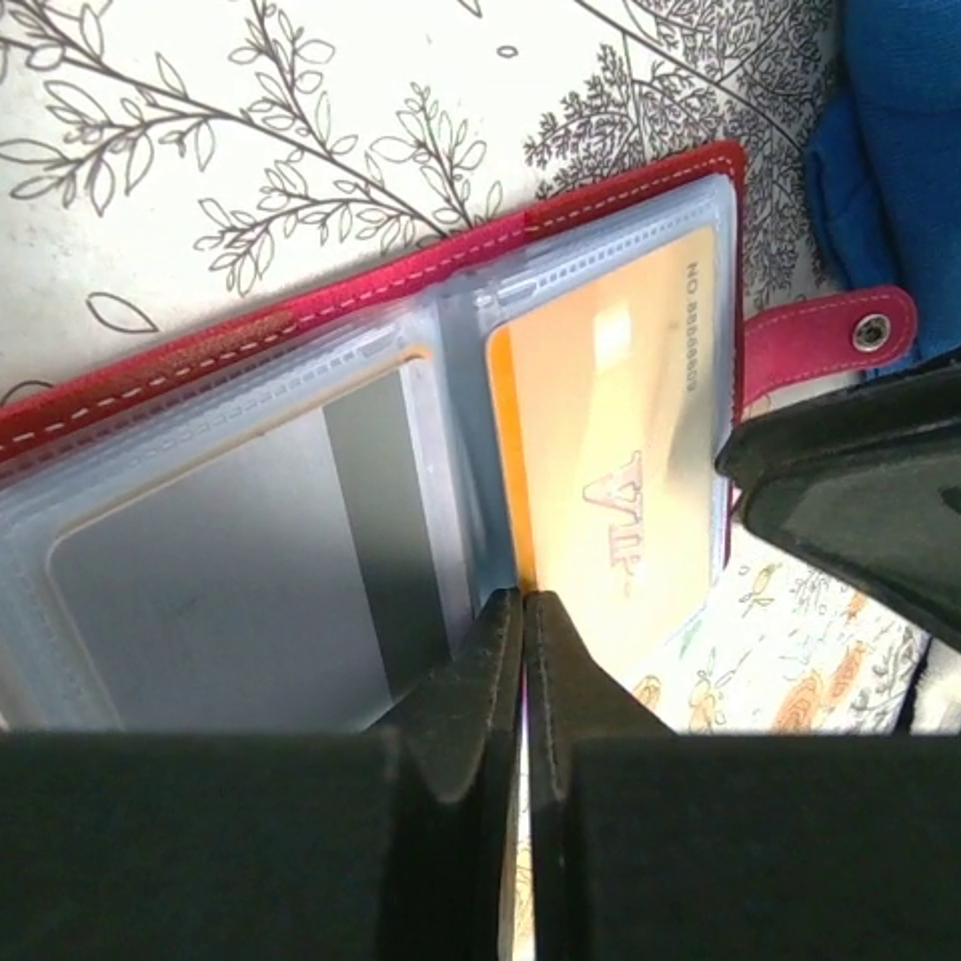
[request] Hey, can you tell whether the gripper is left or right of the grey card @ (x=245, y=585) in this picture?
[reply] right
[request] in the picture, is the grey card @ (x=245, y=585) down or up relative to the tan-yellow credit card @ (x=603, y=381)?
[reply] down
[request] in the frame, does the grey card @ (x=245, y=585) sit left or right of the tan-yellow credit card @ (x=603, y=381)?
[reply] left
